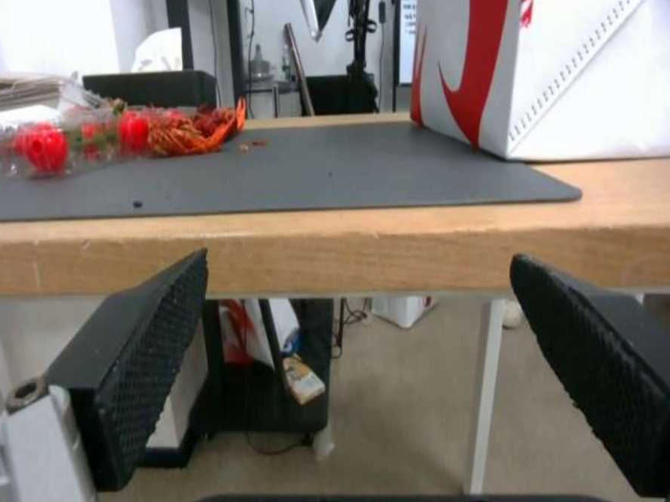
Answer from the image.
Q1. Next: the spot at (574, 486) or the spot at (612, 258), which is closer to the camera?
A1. The spot at (612, 258)

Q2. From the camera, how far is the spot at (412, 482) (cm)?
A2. 103.4 cm

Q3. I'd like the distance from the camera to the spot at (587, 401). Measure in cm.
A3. 8.8 cm

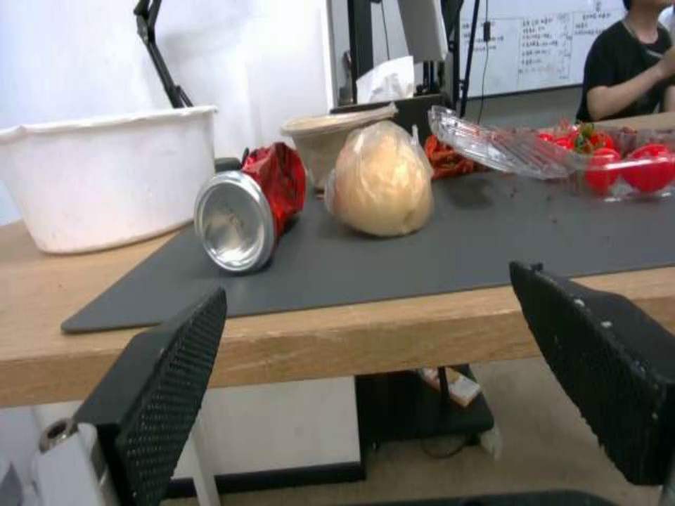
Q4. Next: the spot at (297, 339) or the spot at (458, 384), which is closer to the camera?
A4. The spot at (297, 339)

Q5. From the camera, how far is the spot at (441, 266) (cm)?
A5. 21.2 cm

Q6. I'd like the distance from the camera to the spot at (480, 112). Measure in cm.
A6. 265.1 cm

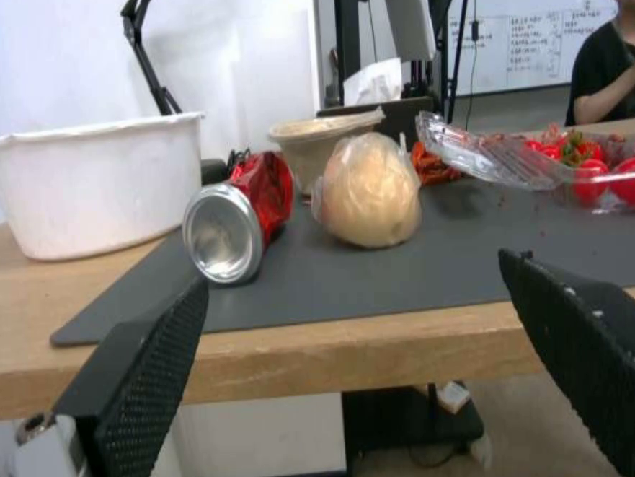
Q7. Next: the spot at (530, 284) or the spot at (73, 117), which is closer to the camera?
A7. The spot at (530, 284)

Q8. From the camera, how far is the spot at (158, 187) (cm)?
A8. 36.1 cm

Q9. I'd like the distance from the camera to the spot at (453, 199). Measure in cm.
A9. 37.1 cm

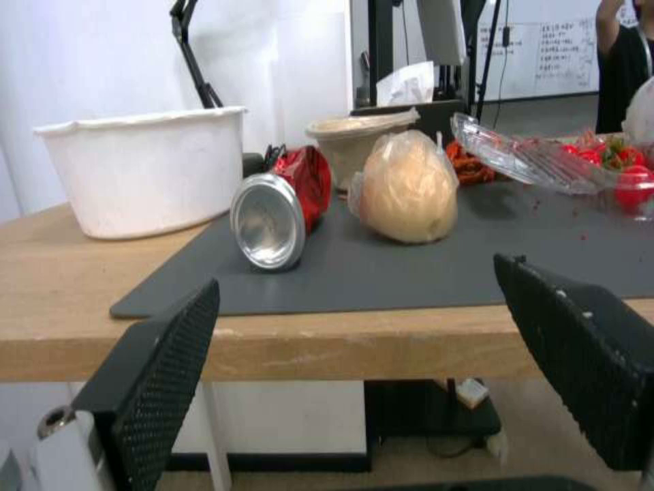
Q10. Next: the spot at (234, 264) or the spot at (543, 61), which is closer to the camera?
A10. The spot at (234, 264)

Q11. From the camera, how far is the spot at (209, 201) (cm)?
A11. 37.6 cm

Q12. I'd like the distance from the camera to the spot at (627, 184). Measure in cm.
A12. 25.6 cm

